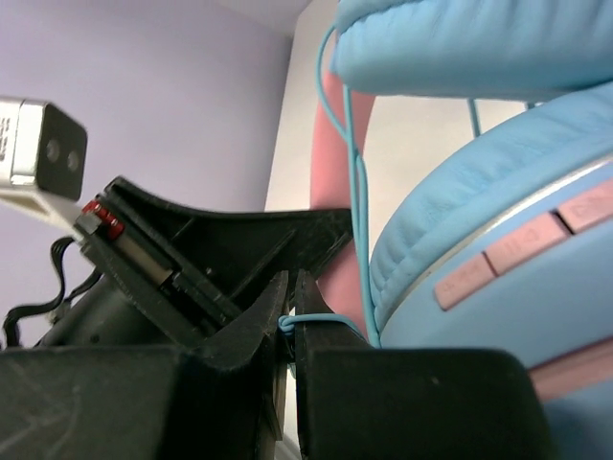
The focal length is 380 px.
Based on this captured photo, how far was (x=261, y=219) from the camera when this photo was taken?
0.192 metres

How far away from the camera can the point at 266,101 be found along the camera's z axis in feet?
2.586

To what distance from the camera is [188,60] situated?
0.719 metres

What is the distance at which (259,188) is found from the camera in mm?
771

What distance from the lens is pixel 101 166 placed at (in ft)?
2.110

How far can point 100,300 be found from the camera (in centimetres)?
17.5

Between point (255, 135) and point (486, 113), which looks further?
point (255, 135)

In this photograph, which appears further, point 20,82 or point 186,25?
point 186,25

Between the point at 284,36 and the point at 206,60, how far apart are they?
174 mm

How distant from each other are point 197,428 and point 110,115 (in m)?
0.729

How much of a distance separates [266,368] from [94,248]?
0.116m

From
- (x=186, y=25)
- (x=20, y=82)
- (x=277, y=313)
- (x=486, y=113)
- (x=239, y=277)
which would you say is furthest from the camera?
(x=186, y=25)

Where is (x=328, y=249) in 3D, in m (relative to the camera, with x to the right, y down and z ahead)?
(0.010, 0.009, 0.197)

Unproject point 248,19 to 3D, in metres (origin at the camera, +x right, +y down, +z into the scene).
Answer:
(-0.122, -0.436, 0.768)

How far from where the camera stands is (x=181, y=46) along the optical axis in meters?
0.714

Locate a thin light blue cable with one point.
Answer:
[349, 128]

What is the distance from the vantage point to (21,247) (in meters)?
0.587

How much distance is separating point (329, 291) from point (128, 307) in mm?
96
